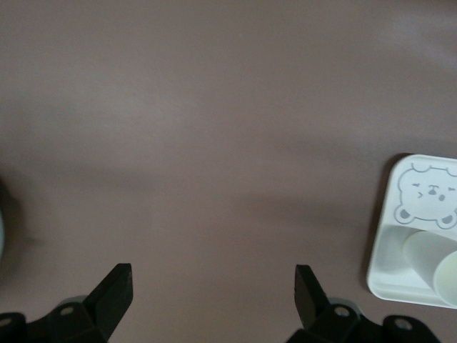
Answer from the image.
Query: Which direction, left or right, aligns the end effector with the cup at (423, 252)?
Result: It's right for the cup at (423, 252).
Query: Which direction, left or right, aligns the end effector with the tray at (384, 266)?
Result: It's right for the tray at (384, 266).
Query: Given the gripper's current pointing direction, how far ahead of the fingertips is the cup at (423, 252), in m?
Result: Approx. 0.196 m.
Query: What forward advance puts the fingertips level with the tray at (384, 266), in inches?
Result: That'd be 9.6 in.
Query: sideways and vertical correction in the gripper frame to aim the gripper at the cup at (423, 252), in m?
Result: You'd move 0.265 m right and 0.059 m down.
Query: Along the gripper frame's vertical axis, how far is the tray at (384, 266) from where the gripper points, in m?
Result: It's 0.098 m down.
